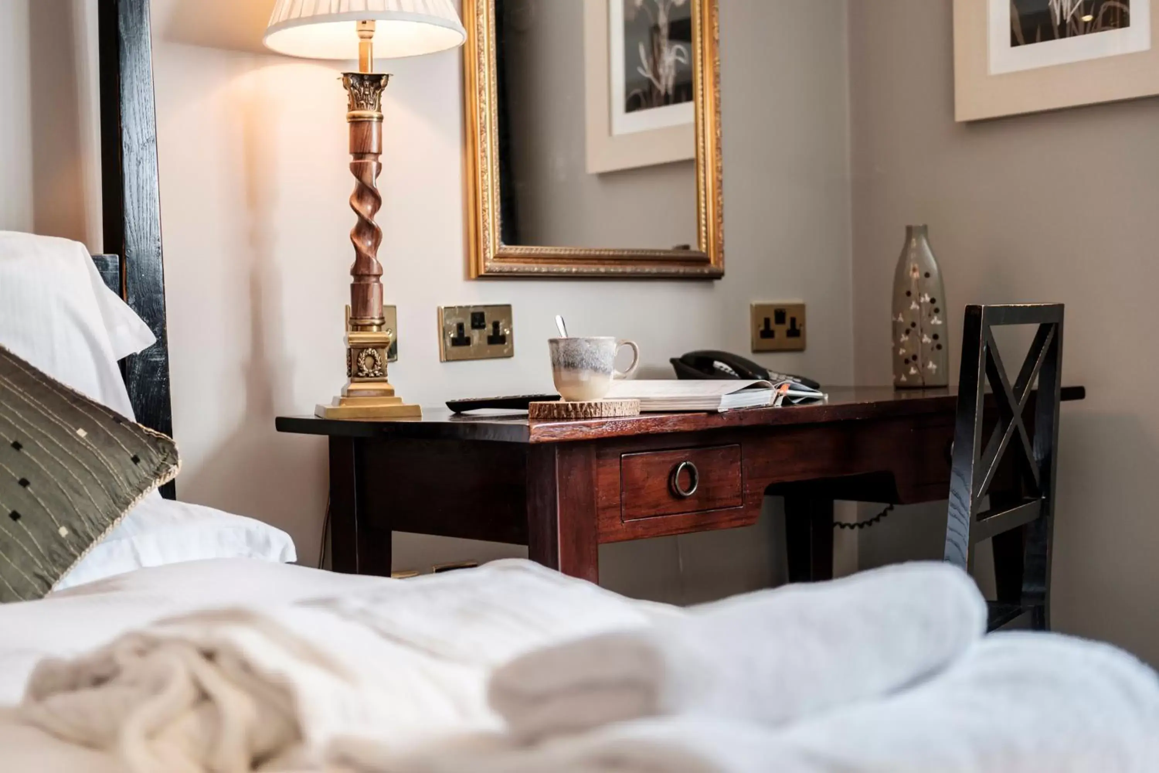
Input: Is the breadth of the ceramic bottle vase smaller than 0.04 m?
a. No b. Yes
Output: a
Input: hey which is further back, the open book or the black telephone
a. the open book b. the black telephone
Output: b
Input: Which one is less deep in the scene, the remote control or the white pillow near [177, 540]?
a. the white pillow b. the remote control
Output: a
